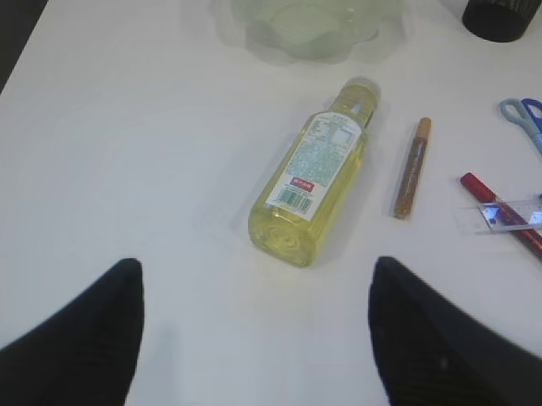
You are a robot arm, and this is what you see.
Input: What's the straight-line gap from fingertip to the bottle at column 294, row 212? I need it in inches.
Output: 8.9
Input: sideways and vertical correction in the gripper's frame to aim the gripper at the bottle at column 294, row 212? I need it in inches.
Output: right 1.2 / down 3.2
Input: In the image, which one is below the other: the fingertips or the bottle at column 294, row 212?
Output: the fingertips
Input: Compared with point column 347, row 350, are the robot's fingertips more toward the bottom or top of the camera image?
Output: top
